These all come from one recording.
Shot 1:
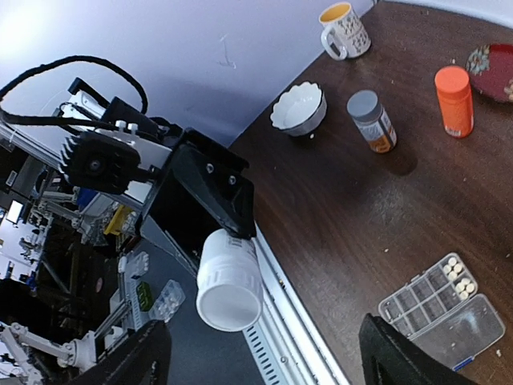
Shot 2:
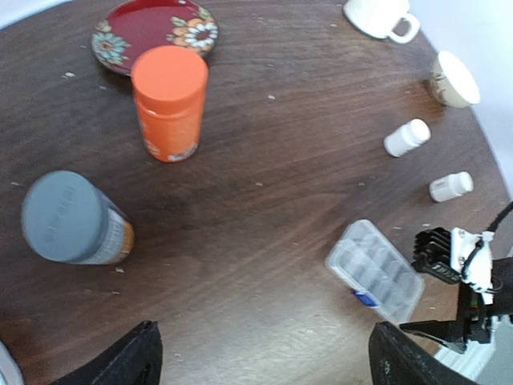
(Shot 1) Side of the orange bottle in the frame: right.
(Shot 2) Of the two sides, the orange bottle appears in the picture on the left.
